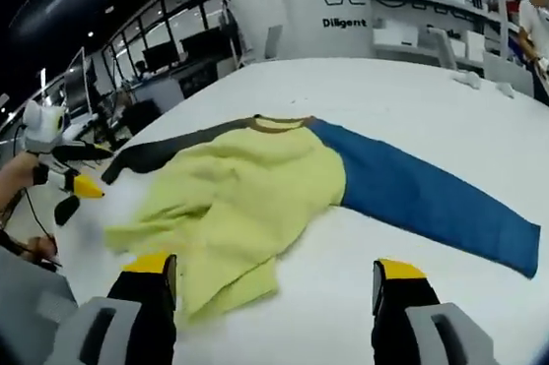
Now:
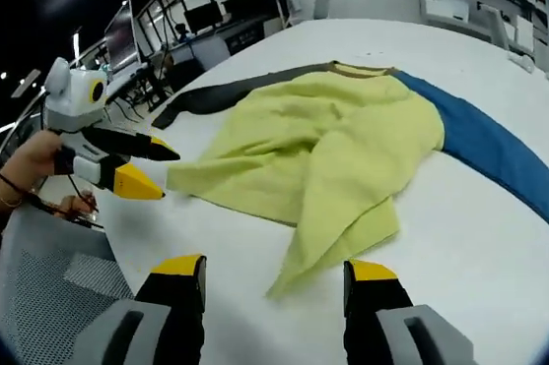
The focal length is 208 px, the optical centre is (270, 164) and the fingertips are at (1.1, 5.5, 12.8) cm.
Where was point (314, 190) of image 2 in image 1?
[198, 254]
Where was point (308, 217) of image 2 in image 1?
[189, 278]
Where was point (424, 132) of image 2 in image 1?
[319, 188]
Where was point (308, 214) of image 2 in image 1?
[190, 276]
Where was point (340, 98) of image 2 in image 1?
[246, 159]
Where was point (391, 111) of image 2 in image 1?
[289, 170]
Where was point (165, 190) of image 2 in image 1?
[102, 246]
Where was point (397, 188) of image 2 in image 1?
[280, 249]
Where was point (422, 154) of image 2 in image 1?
[312, 213]
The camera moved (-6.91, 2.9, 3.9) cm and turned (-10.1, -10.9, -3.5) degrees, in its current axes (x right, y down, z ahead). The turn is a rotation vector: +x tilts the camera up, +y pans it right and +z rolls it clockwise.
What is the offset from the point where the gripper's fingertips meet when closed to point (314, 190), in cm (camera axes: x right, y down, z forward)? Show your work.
Match in image 1: (198, 254)
Lens distortion: too large to triangulate
Depth ≈ 14.9 cm
Right of the camera = (x - centre x) × depth / focal length = (314 - 270) × 14.9 / 208 = 3.2 cm
Down from the camera = (y - centre y) × depth / focal length = (190 - 164) × 14.9 / 208 = 1.9 cm
Offset = (right, down, depth) - fingertips = (3.2, 1.9, 14.9) - (1.1, 5.5, 12.8) = (2.1, -3.6, 2.1) cm
If I closed now, would that point be between the fingertips? no
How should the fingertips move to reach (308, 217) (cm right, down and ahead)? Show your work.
Match in image 1: (189, 278)
Lens distortion: too large to triangulate
Depth ≈ 13.6 cm
Right of the camera = (x - centre x) × depth / focal length = (308 - 270) × 13.6 / 208 = 2.5 cm
Down from the camera = (y - centre y) × depth / focal length = (217 - 164) × 13.6 / 208 = 3.5 cm
Offset = (right, down, depth) - fingertips = (2.5, 3.5, 13.6) - (1.1, 5.5, 12.8) = (1.4, -2.0, 0.8) cm
If I closed now, would that point be between the fingertips? no
